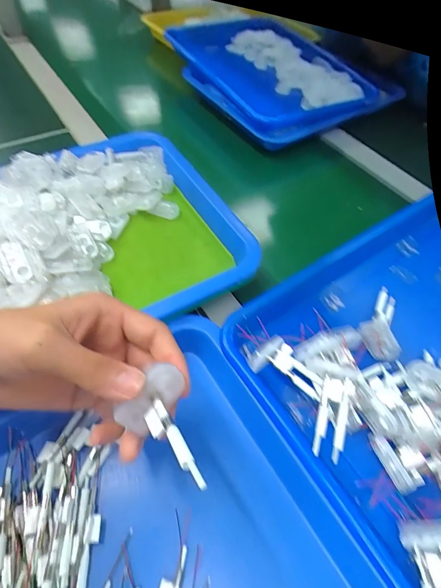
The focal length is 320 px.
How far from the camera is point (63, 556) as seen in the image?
0.659ft

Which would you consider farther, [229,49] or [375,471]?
[229,49]

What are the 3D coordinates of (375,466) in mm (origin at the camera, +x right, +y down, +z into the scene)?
(109, 122, 228)

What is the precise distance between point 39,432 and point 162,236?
21.2 cm

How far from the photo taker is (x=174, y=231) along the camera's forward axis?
35.6 centimetres

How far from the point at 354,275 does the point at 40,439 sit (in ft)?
1.027

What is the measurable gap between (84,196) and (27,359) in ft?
0.803

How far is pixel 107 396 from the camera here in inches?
6.09

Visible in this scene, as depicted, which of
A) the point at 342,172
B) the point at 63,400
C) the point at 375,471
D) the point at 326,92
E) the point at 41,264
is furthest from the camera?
the point at 342,172

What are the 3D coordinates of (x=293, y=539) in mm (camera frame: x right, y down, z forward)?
(53, 180, 237)

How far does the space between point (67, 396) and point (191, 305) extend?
120 mm

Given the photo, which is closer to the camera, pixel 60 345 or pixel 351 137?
pixel 60 345

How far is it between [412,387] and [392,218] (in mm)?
175

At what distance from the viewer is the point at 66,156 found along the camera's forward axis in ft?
1.190

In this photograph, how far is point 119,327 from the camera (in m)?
0.185

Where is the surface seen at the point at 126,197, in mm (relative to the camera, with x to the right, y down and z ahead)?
(-107, -109, 364)

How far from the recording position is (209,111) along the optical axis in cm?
54.6

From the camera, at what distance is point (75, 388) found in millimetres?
194

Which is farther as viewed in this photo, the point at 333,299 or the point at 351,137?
the point at 351,137

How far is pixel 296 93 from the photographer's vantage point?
0.525m

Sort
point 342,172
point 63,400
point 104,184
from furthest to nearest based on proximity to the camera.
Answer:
point 342,172 → point 104,184 → point 63,400

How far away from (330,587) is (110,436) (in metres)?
0.191

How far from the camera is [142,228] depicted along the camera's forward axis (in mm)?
358
